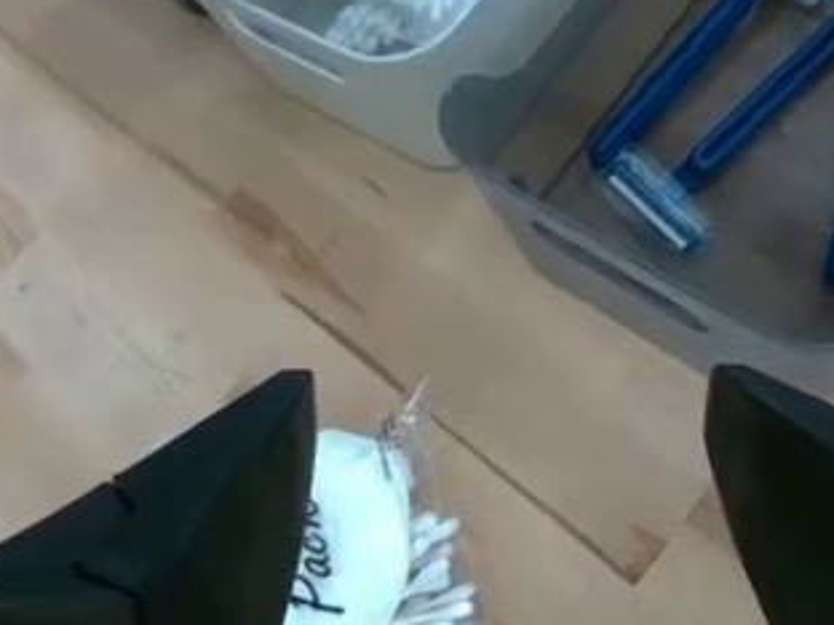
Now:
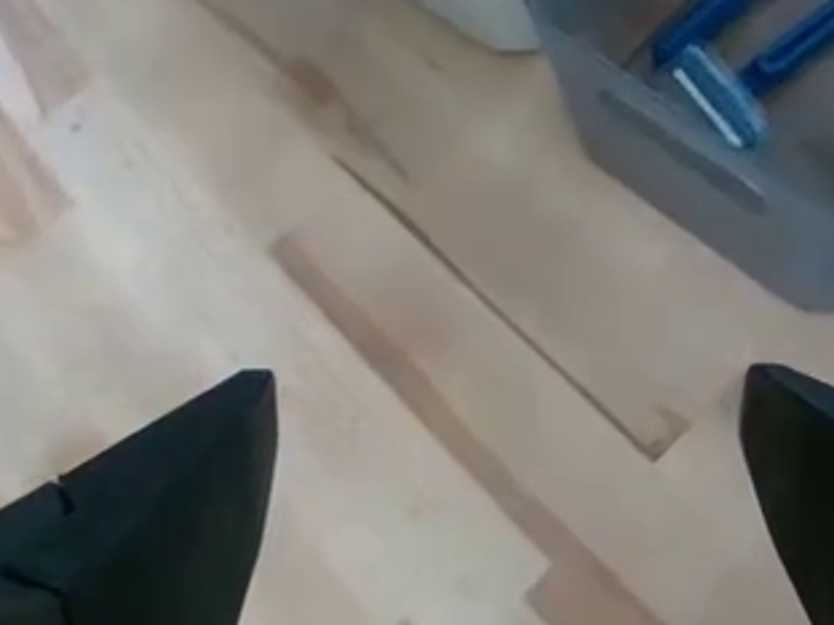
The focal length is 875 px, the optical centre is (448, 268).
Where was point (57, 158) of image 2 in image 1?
[7, 320]
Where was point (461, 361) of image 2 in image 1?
[429, 497]
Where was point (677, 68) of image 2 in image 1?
[612, 174]
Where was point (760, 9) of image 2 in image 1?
[689, 101]
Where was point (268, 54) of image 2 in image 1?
[209, 192]
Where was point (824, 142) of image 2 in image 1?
[768, 232]
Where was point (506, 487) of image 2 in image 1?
out of view
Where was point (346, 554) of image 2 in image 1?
out of view
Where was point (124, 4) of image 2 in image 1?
[62, 153]
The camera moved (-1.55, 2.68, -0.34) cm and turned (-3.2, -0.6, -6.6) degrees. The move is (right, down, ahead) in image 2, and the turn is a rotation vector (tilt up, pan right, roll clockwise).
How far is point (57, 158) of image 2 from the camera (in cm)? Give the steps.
In image 1: (7, 320)
Lens distortion: small
With the camera's turn undone = (7, 320) rotated by (3.2, 0.6, 6.6) degrees = (18, 221)
Disparity in y = 221 - 158 = 63 px
Pixels from centre = 221 - 268 = -47 px
Depth = (focal length · move down - pixels from centre · move ahead) / disparity = (875 · 2.68 - (-47) · (-0.34)) / 63 = (2345 - 15.98) / 63 = 2329.02 / 63 = 37.0 cm
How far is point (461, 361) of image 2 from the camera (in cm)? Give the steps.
In image 1: (429, 497)
Lens distortion: small
With the camera's turn undone = (429, 497) rotated by (3.2, 0.6, 6.6) degrees = (415, 442)
Disparity in y = 442 - 361 = 81 px
Pixels from centre = 442 - 268 = 174 px
Depth = (focal length · move down - pixels from centre · move ahead) / disparity = (875 · 2.68 - 174 · (-0.34)) / 81 = (2345 - (-59.16)) / 81 = 2404.16 / 81 = 29.7 cm
